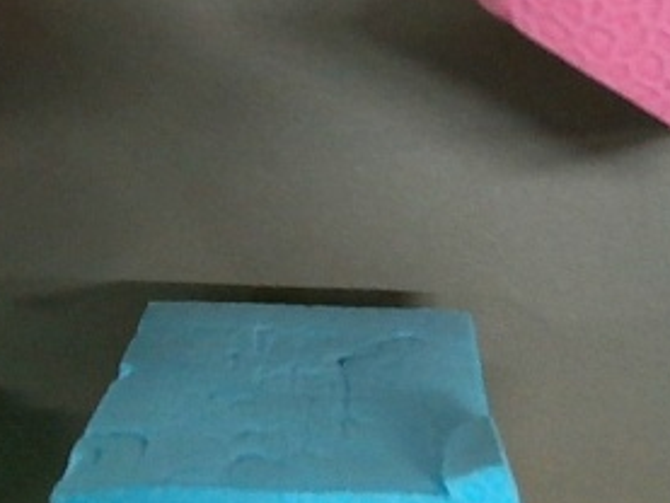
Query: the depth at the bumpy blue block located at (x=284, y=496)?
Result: About 118 millimeters from the camera.
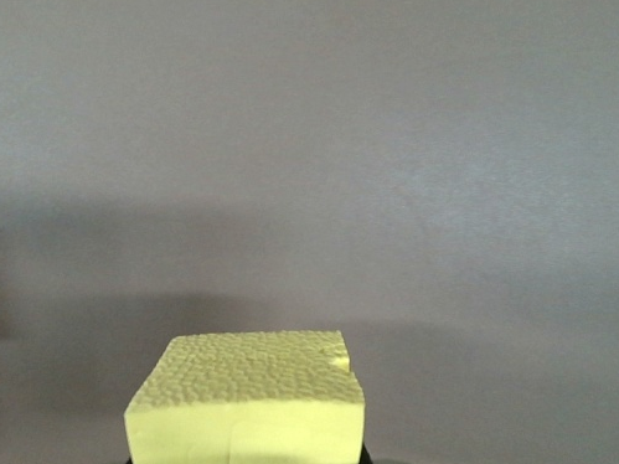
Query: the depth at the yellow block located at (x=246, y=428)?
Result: About 109 millimeters from the camera.
